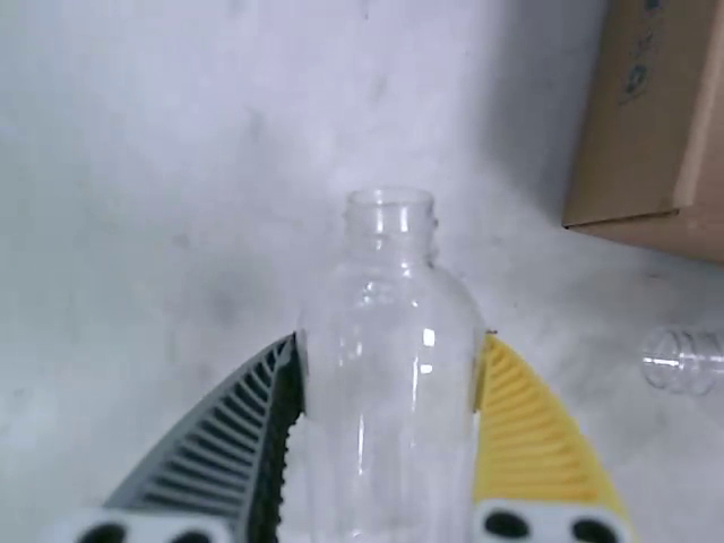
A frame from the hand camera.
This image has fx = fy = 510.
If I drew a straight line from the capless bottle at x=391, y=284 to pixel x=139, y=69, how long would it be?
They're about 10.0 cm apart.
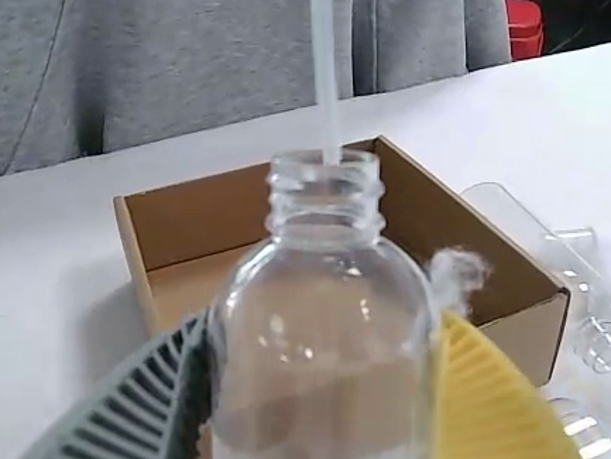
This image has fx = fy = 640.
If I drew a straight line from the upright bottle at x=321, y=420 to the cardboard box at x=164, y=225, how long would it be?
They're about 26.5 cm apart.
